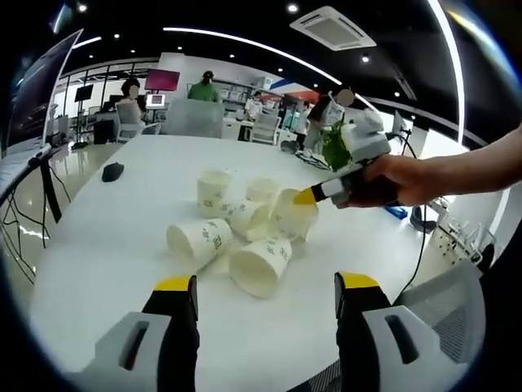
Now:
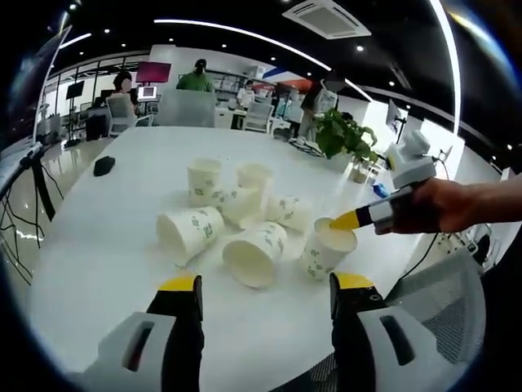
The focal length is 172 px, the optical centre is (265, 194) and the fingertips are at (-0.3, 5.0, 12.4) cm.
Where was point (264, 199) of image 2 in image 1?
[271, 212]
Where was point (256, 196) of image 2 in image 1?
[264, 209]
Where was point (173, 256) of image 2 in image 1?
[182, 265]
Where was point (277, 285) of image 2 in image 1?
[282, 295]
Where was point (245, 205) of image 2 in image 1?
[253, 218]
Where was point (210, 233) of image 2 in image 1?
[219, 245]
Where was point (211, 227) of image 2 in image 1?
[220, 239]
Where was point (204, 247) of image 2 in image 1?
[213, 257]
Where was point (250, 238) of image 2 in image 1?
[259, 250]
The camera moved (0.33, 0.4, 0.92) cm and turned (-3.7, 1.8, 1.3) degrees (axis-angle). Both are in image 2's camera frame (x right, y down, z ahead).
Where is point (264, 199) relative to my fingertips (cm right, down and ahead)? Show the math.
Same point in image 1: (271, 212)
Lens distortion: small
Without the rotation = (271, 212) rotated by (3.7, -1.8, -1.3) degrees = (266, 201)
Disparity in x = 266 − 264 = 2 px, too small to triangulate
Depth by eye ≈ 35.5 cm
Right of the camera = (x − centre x) × depth ÷ focal length = (264 − 265) × 35.5 ÷ 172 = -0.2 cm
Down from the camera = (y − centre y) × depth ÷ focal length = (199 − 194) × 35.5 ÷ 172 = 1.0 cm
Offset = (right, down, depth) − fingertips = (-0.2, 1.0, 35.5) − (-0.3, 5.0, 12.4) = (0.1, -4.0, 23.1) cm
Would the fingertips close on that exact spot? no
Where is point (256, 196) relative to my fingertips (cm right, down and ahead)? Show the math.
Same point in image 1: (264, 209)
Lens distortion: small
Without the rotation = (264, 209) rotated by (3.7, -1.8, -1.3) degrees = (259, 198)
Disparity in x = 259 − 256 = 3 px, too small to triangulate
Depth by eye ≈ 31.1 cm
Right of the camera = (x − centre x) × depth ÷ focal length = (256 − 265) × 31.1 ÷ 172 = -1.6 cm
Down from the camera = (y − centre y) × depth ÷ focal length = (196 − 194) × 31.1 ÷ 172 = 0.4 cm
Offset = (right, down, depth) − fingertips = (-1.6, 0.4, 31.1) − (-0.3, 5.0, 12.4) = (-1.3, -4.6, 18.7) cm
Would the fingertips close on that exact spot? no
